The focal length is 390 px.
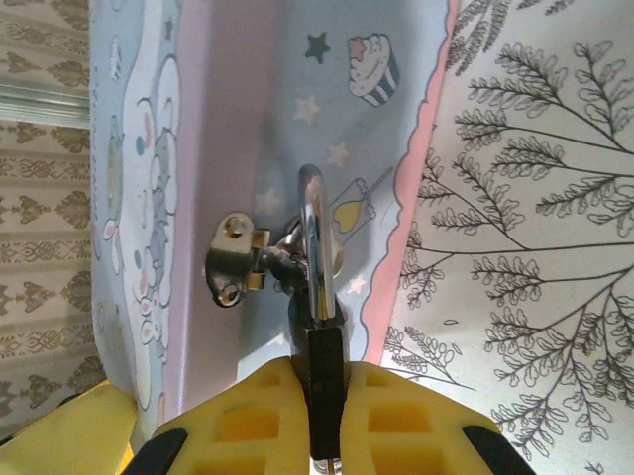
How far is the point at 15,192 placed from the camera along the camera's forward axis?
0.617 m

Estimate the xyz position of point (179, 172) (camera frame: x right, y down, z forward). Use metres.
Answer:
(-0.031, -0.014, 0.084)

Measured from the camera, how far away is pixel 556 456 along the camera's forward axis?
0.312 ft

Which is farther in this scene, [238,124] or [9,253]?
[9,253]

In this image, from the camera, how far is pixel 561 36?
0.090 metres

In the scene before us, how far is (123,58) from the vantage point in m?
0.117

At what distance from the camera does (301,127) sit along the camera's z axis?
8.9 cm

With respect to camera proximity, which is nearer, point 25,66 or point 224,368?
point 224,368

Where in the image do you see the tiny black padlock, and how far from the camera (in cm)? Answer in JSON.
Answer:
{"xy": [324, 349], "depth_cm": 7.7}

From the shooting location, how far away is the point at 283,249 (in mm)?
92

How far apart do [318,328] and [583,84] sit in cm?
8.1

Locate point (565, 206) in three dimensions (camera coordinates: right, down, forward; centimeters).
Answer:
(5.8, -0.7, 9.1)

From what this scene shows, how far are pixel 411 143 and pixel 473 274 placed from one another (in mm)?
42

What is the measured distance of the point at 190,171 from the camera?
3.15 inches

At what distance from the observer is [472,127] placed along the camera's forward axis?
109 millimetres

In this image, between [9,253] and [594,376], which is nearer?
[594,376]

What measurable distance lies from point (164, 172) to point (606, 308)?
10.6 cm

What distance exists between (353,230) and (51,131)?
2.489 feet

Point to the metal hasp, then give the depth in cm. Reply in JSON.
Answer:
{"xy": [234, 263], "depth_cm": 8.8}
